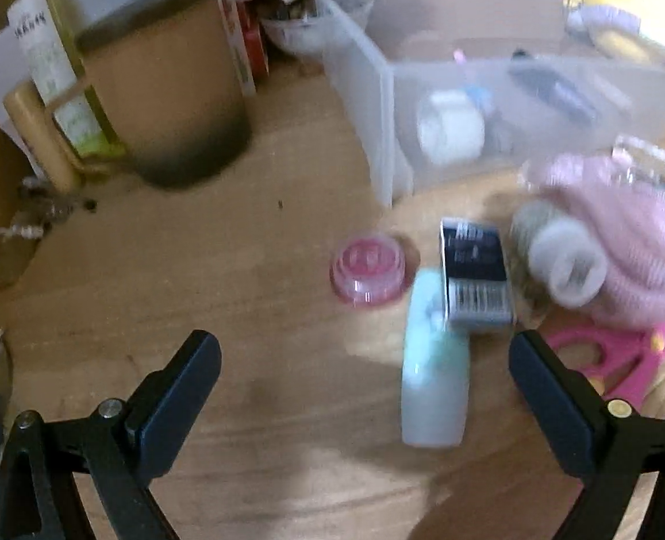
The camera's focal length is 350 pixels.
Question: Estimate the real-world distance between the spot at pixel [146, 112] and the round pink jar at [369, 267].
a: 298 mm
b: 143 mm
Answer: b: 143 mm

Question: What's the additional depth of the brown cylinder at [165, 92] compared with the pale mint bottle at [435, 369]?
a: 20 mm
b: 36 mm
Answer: b: 36 mm

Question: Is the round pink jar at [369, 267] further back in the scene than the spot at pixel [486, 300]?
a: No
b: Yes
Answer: b: Yes

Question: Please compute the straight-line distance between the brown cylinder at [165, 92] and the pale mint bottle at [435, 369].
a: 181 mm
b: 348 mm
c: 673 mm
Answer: a: 181 mm

